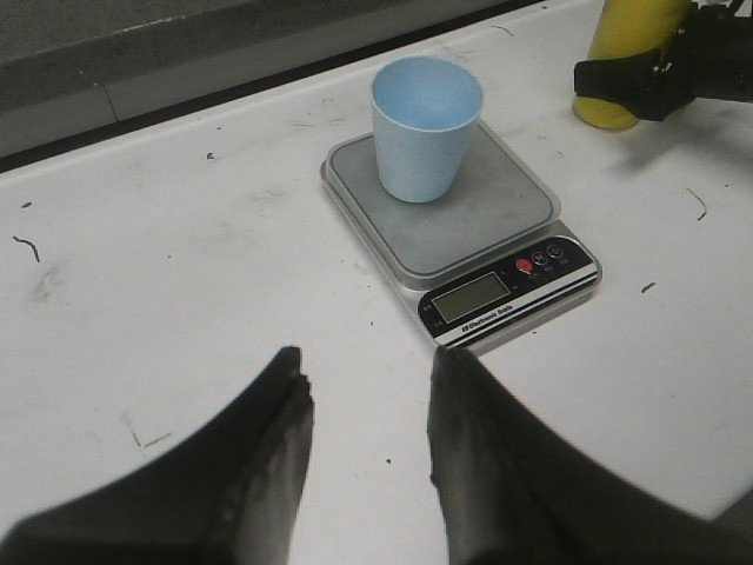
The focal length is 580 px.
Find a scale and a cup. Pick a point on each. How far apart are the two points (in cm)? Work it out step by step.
Scale: pixel (482, 261), depth ~ 42.0 cm
Cup: pixel (427, 100), depth ~ 42.1 cm
Difference across the image ~ 12.4 cm
Depth difference = 42.1 - 42.0 = 0.1 cm
Straight-line distance = sqrt(difference across the image**2 + depth difference**2) = sqrt(12.4**2 + 0.1**2) = 12.4 cm
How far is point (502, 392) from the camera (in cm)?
10.0
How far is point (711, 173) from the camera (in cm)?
52.0
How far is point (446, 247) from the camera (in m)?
0.413
